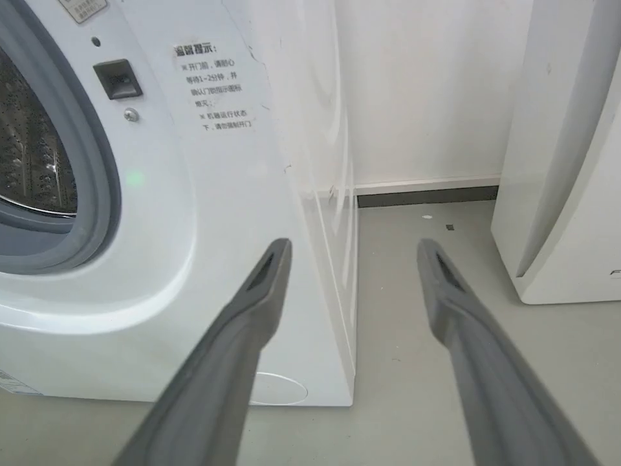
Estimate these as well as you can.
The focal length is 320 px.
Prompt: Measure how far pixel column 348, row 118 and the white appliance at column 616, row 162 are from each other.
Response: About 49.9 cm

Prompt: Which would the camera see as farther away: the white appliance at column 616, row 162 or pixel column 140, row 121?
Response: The white appliance at column 616, row 162

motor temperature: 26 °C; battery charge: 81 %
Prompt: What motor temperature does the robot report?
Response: 26 °C

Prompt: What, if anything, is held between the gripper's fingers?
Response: Nothing, it's empty

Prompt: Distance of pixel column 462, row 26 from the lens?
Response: About 55.4 cm

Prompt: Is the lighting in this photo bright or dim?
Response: Fairly bright

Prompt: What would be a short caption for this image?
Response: Gripper facing a white front-loading washing machine

